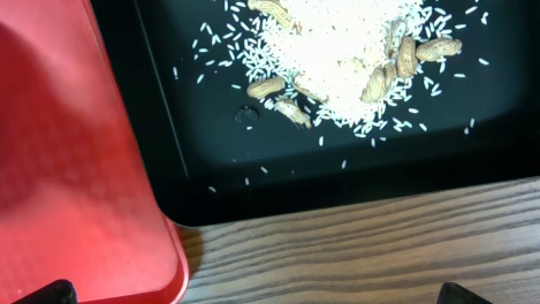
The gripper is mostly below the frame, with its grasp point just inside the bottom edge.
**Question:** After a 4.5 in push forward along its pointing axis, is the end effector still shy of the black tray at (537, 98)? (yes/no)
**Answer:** yes

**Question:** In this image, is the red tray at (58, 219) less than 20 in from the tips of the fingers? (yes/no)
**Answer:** yes

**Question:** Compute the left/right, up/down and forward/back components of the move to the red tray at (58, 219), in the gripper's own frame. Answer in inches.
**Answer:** 6.8 in to the left, 4.2 in down and 7.9 in forward

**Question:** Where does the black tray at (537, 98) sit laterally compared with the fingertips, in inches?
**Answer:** 6.9 in to the right

